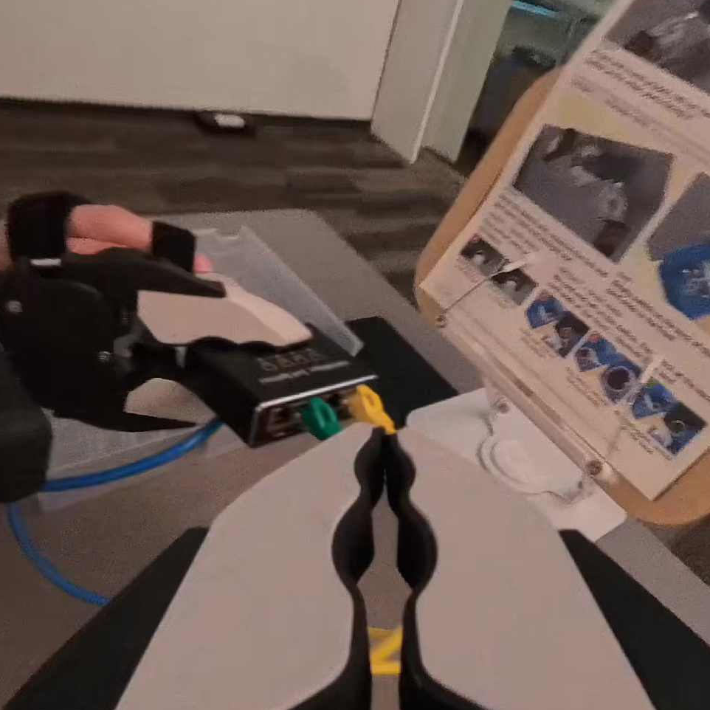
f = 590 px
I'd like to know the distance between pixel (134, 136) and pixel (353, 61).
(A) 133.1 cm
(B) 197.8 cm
A
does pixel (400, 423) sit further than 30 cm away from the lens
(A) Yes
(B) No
A
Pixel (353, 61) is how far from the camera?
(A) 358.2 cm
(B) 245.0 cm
A
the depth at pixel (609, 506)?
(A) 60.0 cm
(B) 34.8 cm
A
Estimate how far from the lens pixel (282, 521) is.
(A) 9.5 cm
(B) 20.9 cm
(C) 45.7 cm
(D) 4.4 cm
A
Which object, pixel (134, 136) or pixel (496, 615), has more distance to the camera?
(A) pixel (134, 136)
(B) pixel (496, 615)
A
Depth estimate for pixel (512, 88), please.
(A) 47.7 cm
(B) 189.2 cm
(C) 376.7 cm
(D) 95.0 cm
C
